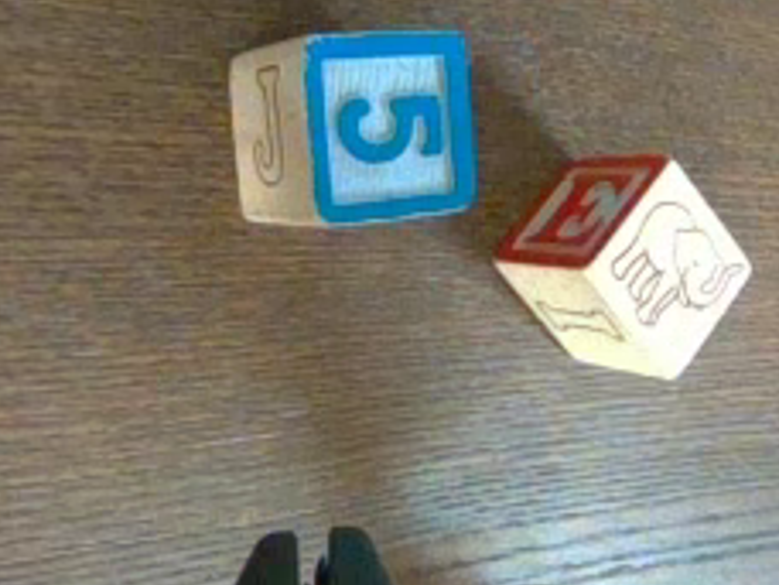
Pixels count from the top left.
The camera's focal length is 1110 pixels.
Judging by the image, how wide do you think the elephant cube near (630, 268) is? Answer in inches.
About 1.6in
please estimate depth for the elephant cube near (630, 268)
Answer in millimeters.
About 203mm
